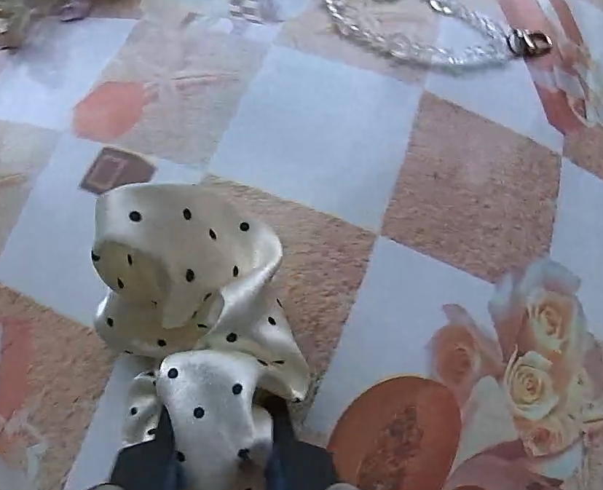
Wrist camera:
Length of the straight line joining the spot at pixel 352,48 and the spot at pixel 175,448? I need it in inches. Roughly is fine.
6

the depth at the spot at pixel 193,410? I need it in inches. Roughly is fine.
4

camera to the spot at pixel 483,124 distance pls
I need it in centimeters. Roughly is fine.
16

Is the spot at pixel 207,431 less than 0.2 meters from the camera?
yes

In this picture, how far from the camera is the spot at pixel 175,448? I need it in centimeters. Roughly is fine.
9

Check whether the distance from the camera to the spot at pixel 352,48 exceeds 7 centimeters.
yes

